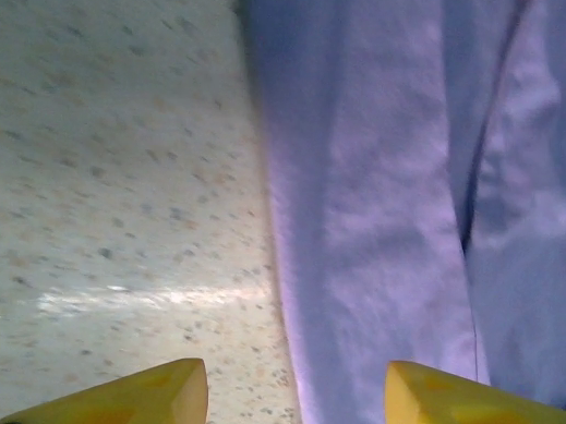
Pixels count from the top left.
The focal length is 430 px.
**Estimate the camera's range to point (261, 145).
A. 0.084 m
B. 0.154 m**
B

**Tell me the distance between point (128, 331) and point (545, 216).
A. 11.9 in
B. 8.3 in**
B

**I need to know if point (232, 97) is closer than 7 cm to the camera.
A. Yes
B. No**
B

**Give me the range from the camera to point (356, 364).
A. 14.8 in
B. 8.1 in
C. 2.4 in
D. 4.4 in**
B

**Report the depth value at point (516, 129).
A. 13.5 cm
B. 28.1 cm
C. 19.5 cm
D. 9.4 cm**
C

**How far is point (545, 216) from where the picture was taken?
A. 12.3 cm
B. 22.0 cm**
B

